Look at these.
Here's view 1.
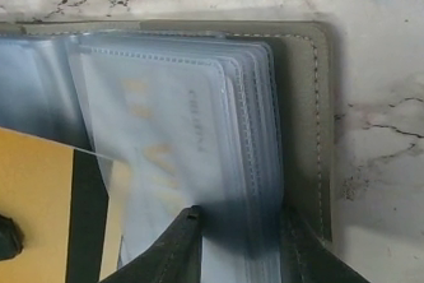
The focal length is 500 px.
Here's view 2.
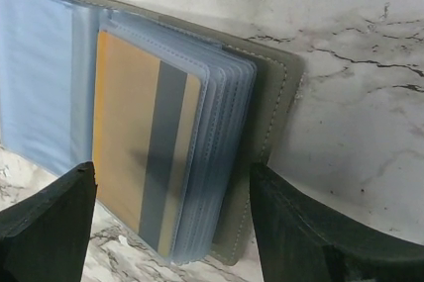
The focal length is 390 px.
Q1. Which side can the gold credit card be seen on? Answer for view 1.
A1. left

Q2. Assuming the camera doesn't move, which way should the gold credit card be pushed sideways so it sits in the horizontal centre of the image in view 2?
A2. right

